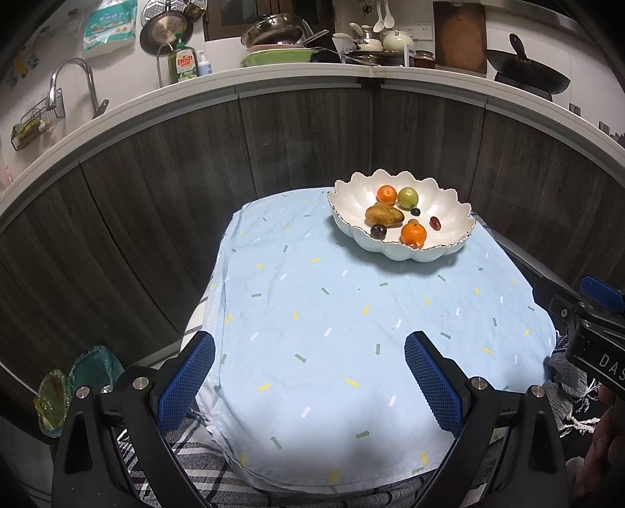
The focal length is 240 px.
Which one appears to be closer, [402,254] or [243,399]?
[243,399]

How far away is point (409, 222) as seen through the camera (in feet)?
1.31

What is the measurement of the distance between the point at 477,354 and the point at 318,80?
27.92 inches

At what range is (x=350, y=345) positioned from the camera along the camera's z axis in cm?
28.4

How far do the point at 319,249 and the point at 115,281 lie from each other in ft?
1.81

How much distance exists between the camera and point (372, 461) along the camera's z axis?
6.91 inches

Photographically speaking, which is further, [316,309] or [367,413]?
[316,309]

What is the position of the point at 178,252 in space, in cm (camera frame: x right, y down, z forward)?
(-35.4, -3.4, 58.0)

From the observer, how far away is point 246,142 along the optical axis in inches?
20.68

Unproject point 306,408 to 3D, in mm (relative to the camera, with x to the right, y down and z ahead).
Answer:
(-3, 156, 227)

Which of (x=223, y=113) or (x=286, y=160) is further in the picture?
(x=286, y=160)

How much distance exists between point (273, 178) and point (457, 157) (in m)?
0.52

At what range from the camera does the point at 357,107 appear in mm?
636

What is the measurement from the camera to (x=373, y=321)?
1.012 feet

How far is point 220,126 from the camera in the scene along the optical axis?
0.47 m

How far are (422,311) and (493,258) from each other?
218 mm

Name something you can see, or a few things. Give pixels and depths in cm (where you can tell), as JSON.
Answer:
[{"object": "tap", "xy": [90, 79]}, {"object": "brown pear-like fruit", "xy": [384, 215], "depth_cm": 42.8}, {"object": "green apple", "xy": [407, 197], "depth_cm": 47.1}, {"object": "white scalloped bowl", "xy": [351, 203], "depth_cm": 49.4}, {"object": "wok", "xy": [527, 76]}, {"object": "light blue cloth", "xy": [332, 312], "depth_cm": 32.6}]

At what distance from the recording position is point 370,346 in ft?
0.92
